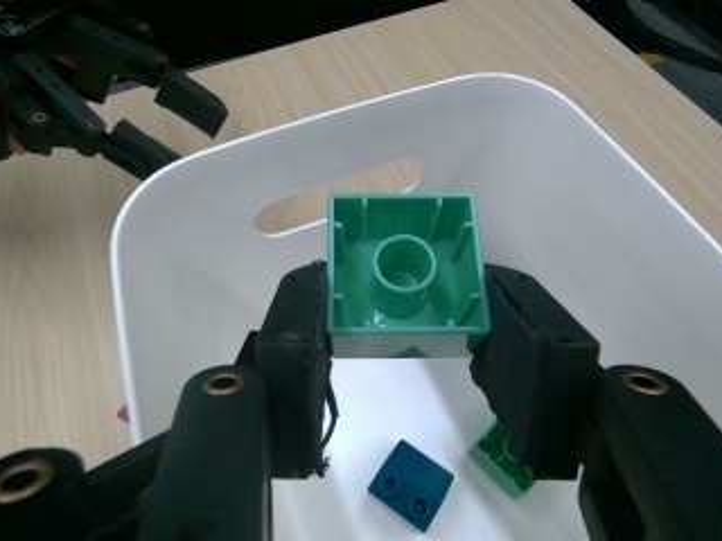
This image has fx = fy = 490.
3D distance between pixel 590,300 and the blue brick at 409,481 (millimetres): 118
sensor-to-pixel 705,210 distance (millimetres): 346
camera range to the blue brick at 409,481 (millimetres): 228
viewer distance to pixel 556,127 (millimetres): 197
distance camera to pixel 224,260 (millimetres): 224
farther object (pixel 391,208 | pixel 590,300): pixel 590,300
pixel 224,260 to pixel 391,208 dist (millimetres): 132
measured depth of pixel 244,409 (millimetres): 64
